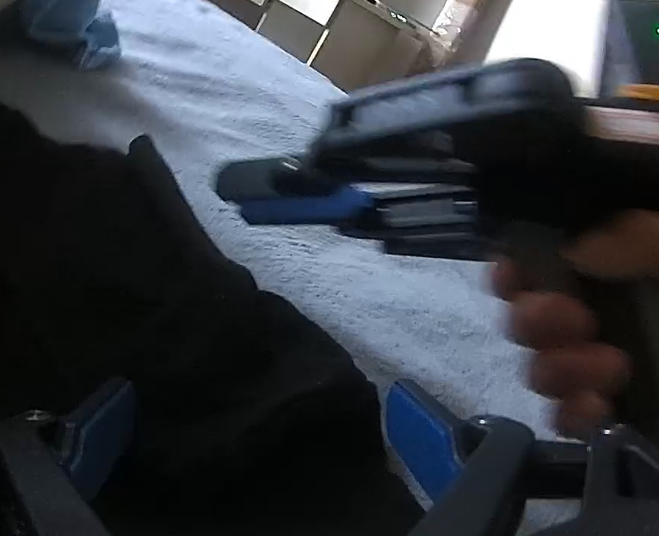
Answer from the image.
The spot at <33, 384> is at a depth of 146 millimetres.
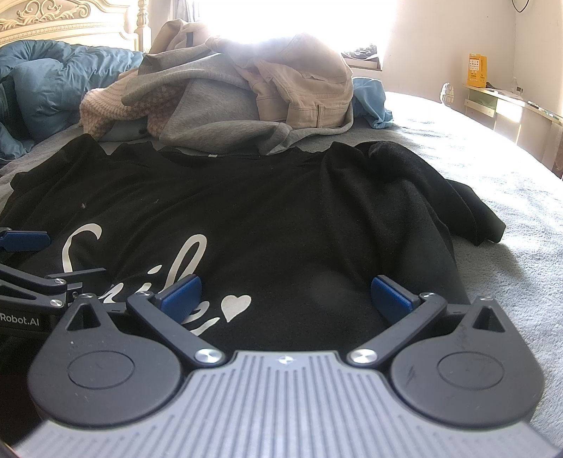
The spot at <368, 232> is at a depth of 162 millimetres.
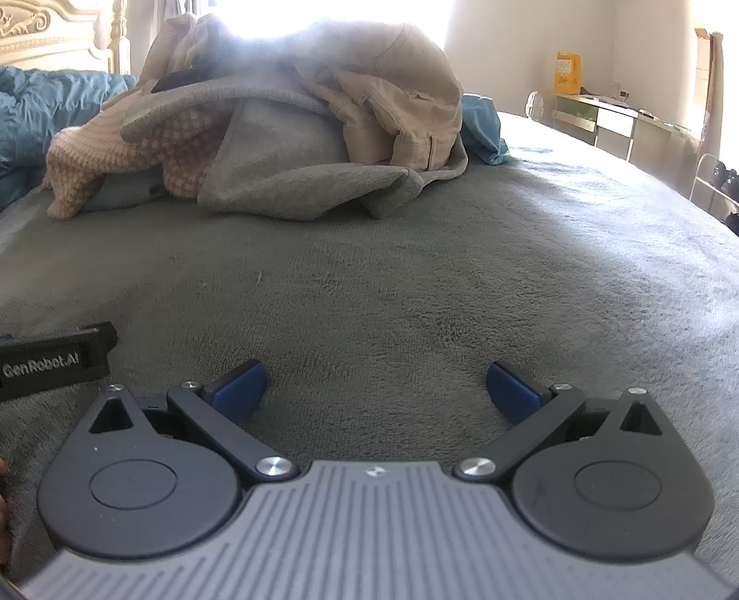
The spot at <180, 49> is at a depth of 334 millimetres.
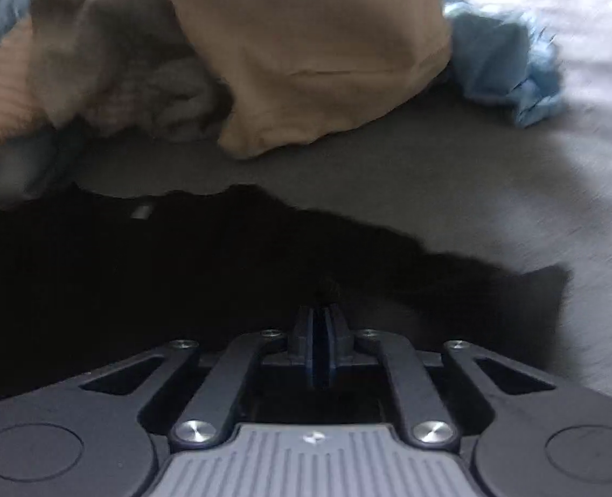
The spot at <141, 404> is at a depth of 63 millimetres.
